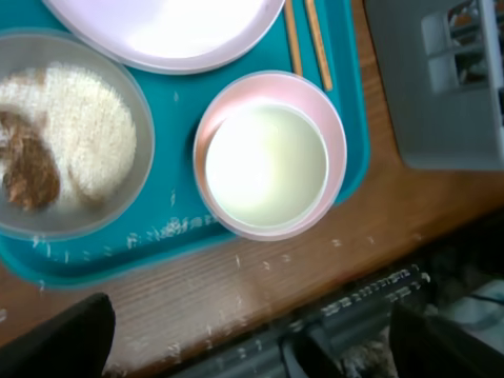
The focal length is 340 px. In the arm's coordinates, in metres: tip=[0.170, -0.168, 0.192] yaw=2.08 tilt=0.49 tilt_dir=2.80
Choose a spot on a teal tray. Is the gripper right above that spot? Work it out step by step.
Teal tray: pixel (166, 226)
Spot straight below the gripper: (162, 201)
Error right in the picture: about 0.002 m
Error up in the picture: about -0.021 m
Picture right, in the arm's axes = (cos(yaw), sin(yaw)) = (cos(2.08), sin(2.08)) = (-0.487, 0.873)
Picture up, in the arm's axes = (-sin(yaw), cos(yaw)) = (-0.873, -0.487)
Move = error right * picture right + error up * picture up = 0.002 * (-0.487, 0.873) + (-0.021) * (-0.873, -0.487) = (0.017, 0.012) m
New position = tip + move = (0.170, -0.168) + (0.017, 0.012) = (0.187, -0.156) m
Distance to move = sqrt(0.017^2 + 0.012^2) = 0.021 m
Lined up (within 0.02 m)? 0.021 >= 0.02, so no
